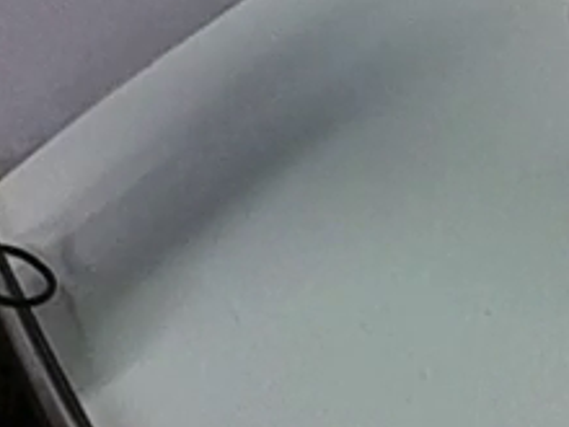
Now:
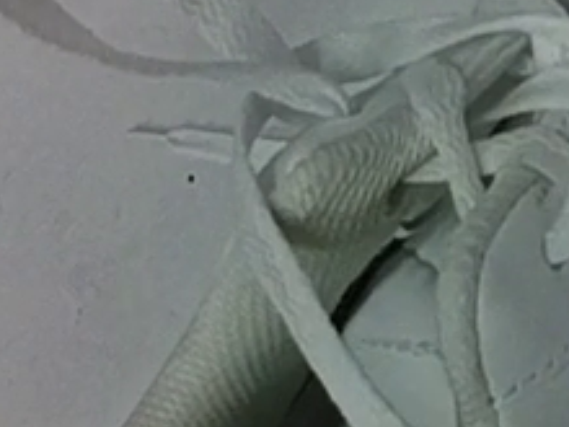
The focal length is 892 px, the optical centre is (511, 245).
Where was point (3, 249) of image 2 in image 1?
out of view
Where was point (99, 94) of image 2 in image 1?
out of view
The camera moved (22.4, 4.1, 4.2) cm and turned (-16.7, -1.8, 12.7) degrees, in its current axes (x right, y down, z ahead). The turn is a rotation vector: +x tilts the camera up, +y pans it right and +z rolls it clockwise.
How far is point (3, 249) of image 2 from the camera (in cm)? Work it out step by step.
In image 1: out of view, so can't triangulate
Estimated depth ≈ 27.9 cm
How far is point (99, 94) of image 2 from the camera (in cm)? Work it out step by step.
In image 1: out of view, so can't triangulate
Estimated depth ≈ 28.3 cm
